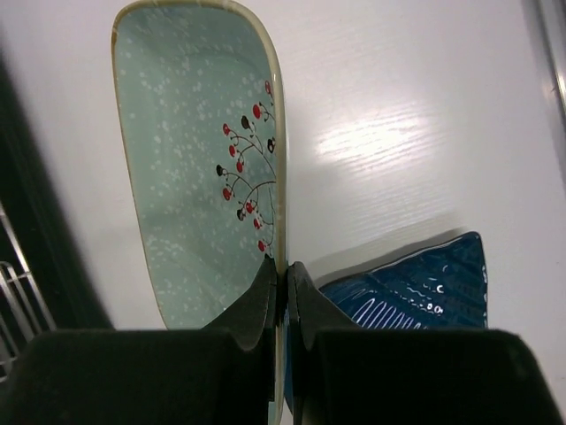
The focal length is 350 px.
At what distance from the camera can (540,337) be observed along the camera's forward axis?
0.290 metres

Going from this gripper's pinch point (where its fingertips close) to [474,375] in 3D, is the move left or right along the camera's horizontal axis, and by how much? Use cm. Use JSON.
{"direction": "right", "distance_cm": 2.0}

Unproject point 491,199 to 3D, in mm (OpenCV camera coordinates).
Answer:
(165, -14, 282)

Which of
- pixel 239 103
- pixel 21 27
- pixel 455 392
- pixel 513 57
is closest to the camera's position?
pixel 455 392

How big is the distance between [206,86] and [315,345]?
151 millimetres

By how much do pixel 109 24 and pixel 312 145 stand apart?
20.6cm

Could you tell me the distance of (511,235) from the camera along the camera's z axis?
0.928ft

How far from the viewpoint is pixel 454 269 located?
0.868 ft

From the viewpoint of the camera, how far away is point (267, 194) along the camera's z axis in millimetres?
156

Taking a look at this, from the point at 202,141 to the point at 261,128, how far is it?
0.043 m

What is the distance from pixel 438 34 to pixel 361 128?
0.307ft

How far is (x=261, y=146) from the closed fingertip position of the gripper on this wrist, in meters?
0.053

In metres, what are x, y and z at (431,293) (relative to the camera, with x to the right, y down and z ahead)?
(0.110, 0.060, 0.270)

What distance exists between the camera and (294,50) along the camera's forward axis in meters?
0.285

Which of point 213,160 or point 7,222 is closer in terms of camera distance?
point 213,160

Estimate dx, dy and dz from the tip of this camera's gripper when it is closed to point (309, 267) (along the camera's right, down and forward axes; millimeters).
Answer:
(21, 23, 156)

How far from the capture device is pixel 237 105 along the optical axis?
0.512 ft

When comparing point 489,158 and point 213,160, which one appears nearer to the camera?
point 213,160

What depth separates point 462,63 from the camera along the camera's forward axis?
27.2 cm

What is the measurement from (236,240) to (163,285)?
0.263 ft

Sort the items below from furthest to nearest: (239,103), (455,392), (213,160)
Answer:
(213,160) → (239,103) → (455,392)

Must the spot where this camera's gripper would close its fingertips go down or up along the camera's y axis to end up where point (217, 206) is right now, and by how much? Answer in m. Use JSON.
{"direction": "up", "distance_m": 0.027}

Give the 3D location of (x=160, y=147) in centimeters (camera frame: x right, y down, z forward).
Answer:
(-7.2, -3.9, 19.4)

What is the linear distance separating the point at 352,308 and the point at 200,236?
142mm

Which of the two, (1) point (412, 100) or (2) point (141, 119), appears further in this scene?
(1) point (412, 100)

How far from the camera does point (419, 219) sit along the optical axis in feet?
0.950

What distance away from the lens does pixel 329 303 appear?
0.096 m
